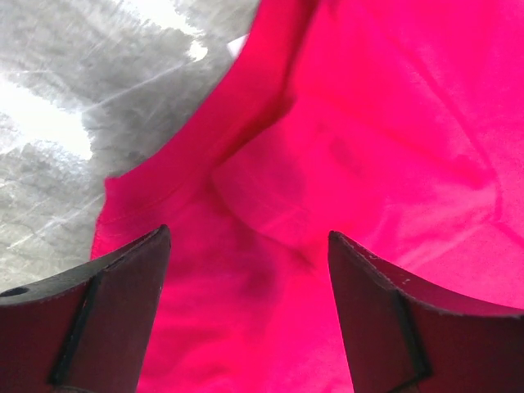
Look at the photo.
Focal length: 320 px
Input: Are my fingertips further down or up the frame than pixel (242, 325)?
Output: up
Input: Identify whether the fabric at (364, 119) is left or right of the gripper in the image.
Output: right
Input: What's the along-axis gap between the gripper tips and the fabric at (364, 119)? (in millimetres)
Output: 58
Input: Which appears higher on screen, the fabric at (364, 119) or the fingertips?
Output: the fabric at (364, 119)
